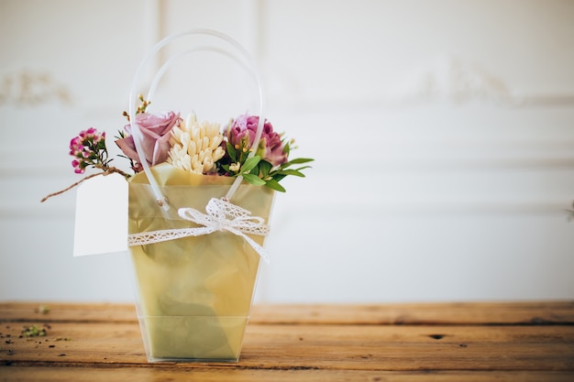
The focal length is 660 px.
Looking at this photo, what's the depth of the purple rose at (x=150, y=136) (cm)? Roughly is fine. About 60 cm
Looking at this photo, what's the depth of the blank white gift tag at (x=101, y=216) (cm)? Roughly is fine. About 59 cm
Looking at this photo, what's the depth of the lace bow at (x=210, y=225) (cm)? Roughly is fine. About 59 cm
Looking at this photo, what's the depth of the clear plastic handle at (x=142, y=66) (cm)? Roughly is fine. About 62 cm
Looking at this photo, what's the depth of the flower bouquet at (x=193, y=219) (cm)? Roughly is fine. About 59 cm
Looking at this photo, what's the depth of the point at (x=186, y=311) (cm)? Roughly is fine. About 61 cm
